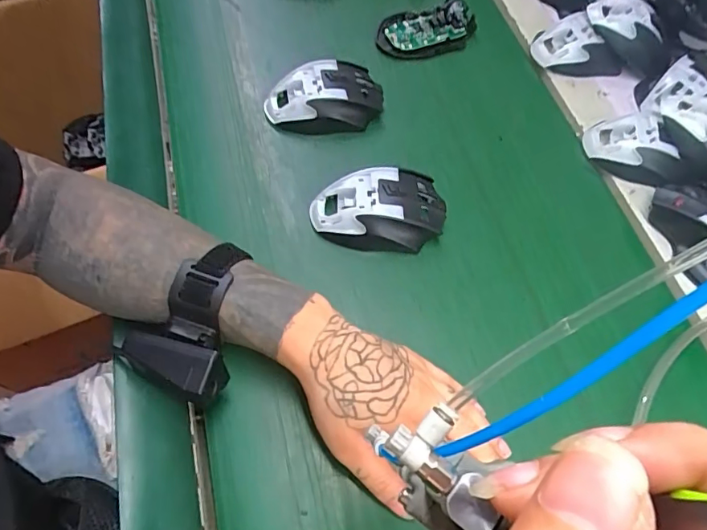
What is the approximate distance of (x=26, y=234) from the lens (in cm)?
33.3

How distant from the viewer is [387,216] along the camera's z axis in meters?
0.422

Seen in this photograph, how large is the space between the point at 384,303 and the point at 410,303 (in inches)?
0.91

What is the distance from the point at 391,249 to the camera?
0.438 metres

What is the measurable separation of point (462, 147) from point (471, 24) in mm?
195

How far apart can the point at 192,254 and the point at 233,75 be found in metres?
0.271

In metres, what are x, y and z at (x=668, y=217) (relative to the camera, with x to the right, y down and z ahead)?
(0.281, -0.043, 0.453)

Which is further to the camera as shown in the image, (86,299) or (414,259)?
(414,259)

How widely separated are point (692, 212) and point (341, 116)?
0.326 metres

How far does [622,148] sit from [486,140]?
12.6 cm

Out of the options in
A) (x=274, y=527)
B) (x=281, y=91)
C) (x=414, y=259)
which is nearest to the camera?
(x=274, y=527)

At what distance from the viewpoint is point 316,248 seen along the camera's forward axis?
444 mm

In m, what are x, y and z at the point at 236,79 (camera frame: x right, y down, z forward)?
(-0.123, -0.196, 0.536)

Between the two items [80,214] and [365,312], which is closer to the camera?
[80,214]

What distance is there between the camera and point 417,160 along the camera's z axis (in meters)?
0.486

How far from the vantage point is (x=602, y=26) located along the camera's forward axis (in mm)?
547

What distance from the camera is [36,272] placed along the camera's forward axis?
1.177 ft

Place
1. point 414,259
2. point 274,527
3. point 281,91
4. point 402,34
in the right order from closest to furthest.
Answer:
point 274,527 → point 414,259 → point 281,91 → point 402,34

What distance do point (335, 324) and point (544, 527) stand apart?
26.6cm

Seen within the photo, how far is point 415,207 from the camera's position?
0.439 m

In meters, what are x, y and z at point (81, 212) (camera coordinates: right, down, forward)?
(-0.180, -0.035, 0.337)

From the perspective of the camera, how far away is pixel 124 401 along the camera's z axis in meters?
0.359
